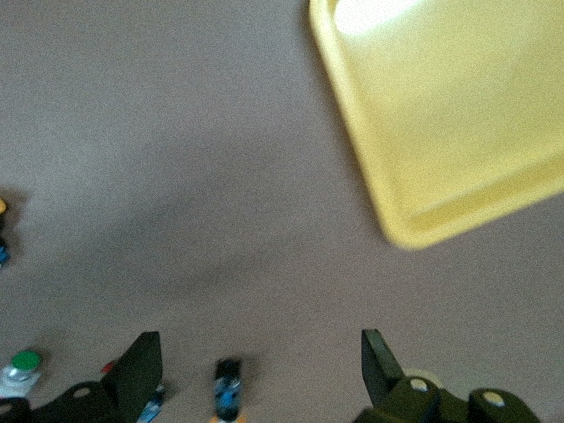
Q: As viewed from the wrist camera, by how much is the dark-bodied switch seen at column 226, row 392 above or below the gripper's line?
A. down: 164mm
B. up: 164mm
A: A. down: 164mm
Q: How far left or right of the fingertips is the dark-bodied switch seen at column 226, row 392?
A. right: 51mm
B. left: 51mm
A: B. left: 51mm
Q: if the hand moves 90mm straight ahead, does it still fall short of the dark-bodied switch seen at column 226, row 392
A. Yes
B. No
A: A. Yes
